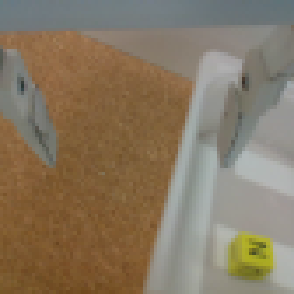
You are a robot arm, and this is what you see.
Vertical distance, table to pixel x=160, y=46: 2 cm
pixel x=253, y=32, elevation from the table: 8 cm
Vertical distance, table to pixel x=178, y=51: 2 cm
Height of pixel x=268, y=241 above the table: 4 cm
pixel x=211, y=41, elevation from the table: 5 cm
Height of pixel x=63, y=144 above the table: 0 cm
